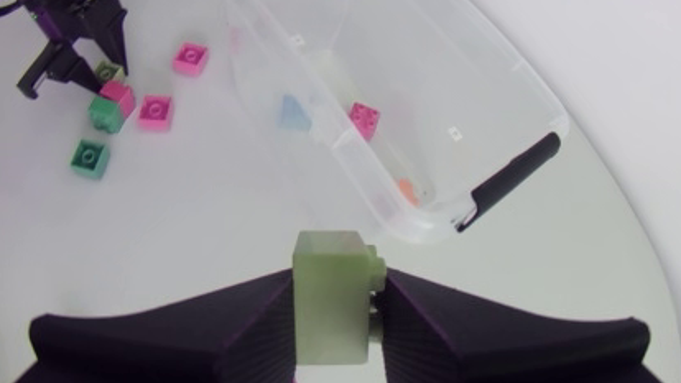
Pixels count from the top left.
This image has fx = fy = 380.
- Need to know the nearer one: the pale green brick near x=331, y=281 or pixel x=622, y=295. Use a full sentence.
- Looking at the pale green brick near x=331, y=281 and pixel x=622, y=295, the camera sits closer to the pale green brick near x=331, y=281.
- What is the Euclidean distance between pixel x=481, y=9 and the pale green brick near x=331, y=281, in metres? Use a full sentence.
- The actual distance between pixel x=481, y=9 and the pale green brick near x=331, y=281 is close to 0.684 m.
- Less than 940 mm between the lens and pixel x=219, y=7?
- Yes
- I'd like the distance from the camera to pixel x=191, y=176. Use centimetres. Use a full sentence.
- The z-distance from the camera to pixel x=191, y=176 is 34.5 cm.
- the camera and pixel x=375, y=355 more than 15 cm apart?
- Yes
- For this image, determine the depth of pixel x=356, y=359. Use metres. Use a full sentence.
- Pixel x=356, y=359 sits 0.096 m from the camera.
